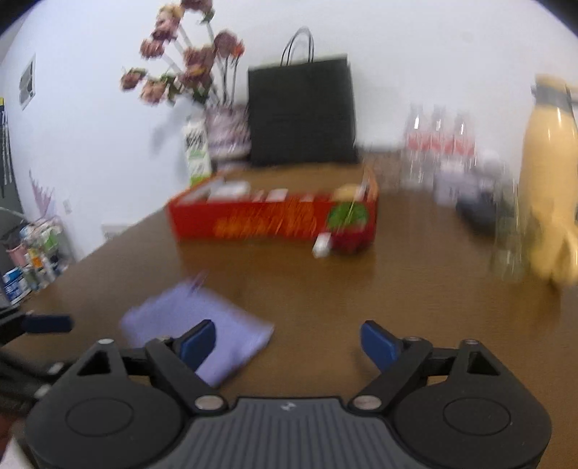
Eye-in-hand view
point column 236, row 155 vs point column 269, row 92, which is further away point column 236, row 155
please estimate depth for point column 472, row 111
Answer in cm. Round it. 48 centimetres
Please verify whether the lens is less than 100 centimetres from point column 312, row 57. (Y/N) Y
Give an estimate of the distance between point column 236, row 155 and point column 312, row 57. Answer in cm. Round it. 33 centimetres
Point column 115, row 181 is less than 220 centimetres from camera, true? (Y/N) Y
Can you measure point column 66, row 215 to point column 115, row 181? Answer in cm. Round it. 68 centimetres
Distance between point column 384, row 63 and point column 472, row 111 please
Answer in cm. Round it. 25 centimetres
